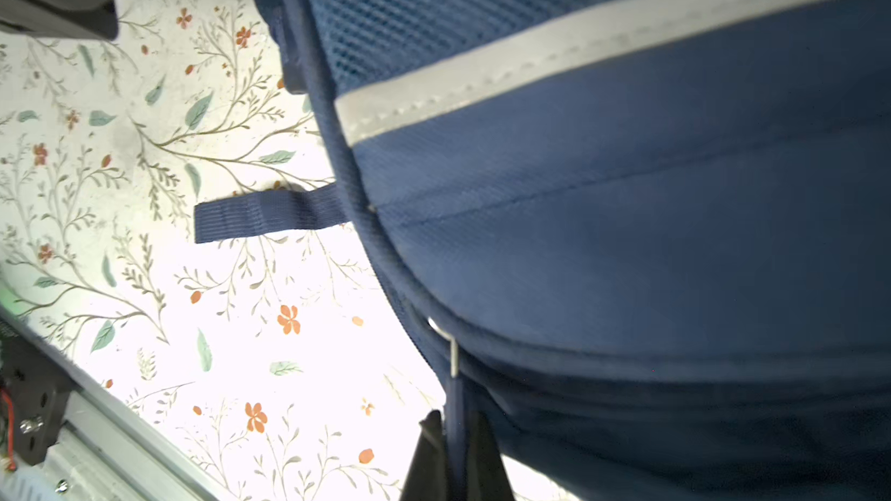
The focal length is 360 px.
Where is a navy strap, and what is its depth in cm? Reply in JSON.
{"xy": [267, 212], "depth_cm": 22.8}
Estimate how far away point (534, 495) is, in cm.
17.8
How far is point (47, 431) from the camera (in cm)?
27.8
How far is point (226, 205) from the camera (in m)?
0.24
